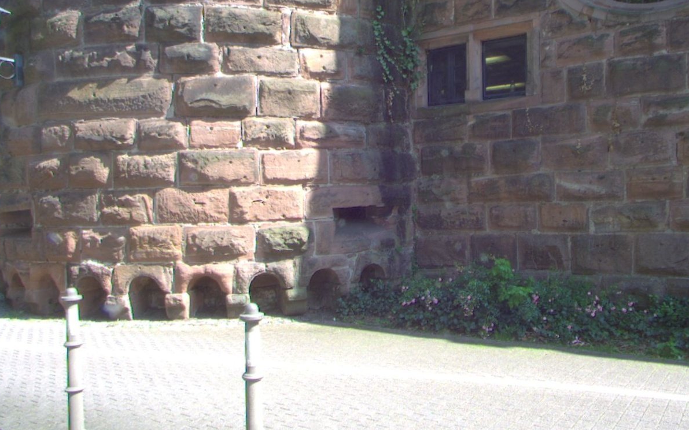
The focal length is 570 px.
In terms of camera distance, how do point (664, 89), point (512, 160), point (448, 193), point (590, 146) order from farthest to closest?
1. point (448, 193)
2. point (512, 160)
3. point (590, 146)
4. point (664, 89)

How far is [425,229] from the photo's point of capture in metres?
7.99

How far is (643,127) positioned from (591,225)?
1243 mm

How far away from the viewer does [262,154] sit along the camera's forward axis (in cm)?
706

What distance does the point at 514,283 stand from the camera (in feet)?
21.7

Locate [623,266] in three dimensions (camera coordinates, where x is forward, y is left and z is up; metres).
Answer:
(6.42, -3.30, -0.59)

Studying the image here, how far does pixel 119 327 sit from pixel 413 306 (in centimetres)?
340

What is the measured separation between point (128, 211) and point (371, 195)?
9.74 ft

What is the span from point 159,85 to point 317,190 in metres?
2.18

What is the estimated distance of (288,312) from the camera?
722cm

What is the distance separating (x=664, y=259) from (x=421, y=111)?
3.66 metres

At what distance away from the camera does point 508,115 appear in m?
7.20

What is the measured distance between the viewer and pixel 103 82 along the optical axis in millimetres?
7139

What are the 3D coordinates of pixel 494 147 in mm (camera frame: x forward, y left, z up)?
(7323, -1980, 859)

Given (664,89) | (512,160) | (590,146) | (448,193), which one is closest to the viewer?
(664,89)

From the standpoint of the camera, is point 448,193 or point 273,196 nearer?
point 273,196

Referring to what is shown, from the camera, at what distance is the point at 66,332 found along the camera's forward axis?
6.62m

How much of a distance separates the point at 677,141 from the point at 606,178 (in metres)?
0.85

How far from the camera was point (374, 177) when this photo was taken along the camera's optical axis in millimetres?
7567

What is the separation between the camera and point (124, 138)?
276 inches

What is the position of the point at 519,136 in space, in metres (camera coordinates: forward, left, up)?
(7.12, -2.25, 0.97)

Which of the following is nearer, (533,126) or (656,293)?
(656,293)

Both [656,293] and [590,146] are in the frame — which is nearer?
[656,293]
